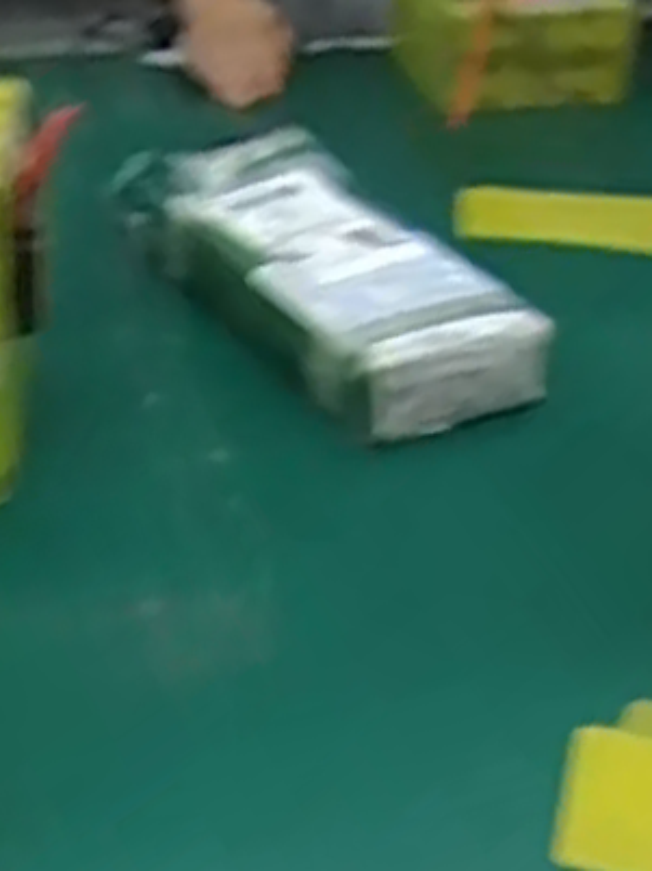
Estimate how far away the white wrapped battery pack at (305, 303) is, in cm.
83.7
